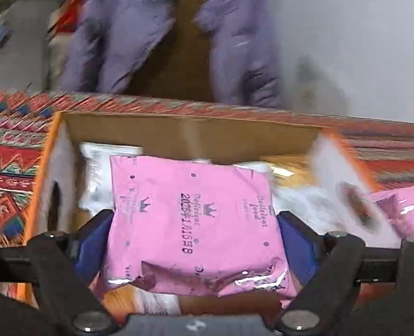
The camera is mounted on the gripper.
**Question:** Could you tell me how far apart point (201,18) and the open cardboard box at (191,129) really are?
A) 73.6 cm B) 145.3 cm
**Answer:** A

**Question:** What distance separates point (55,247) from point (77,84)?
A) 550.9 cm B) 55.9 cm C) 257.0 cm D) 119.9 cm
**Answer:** D

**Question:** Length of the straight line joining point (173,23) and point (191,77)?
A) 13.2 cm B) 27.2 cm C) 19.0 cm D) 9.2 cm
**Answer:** C

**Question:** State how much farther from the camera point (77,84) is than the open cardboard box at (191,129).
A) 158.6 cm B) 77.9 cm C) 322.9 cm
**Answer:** B

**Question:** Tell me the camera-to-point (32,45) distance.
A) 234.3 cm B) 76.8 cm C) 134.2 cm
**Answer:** A

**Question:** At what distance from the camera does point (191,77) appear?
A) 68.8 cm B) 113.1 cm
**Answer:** B

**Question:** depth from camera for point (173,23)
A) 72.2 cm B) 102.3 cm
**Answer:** B

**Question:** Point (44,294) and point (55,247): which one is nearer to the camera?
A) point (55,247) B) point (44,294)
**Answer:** B

